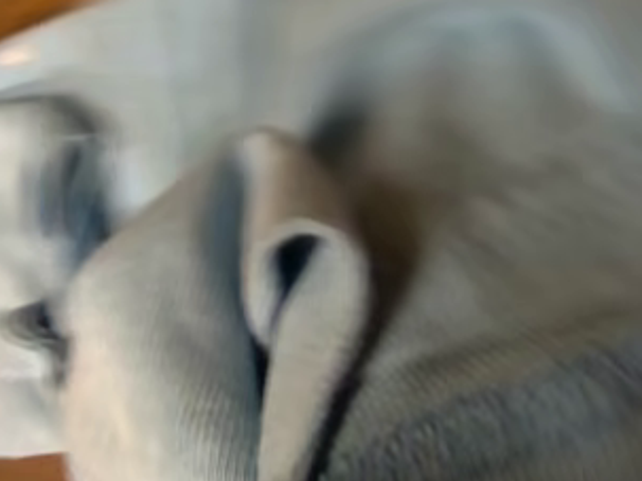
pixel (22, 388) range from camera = 313 millimetres
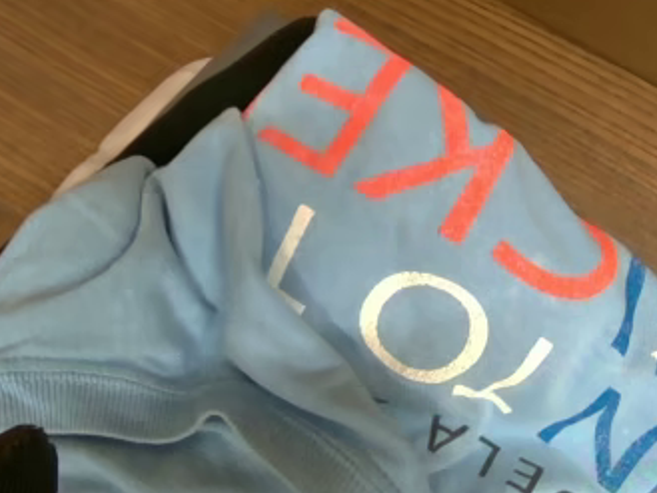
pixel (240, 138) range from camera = 215 millimetres
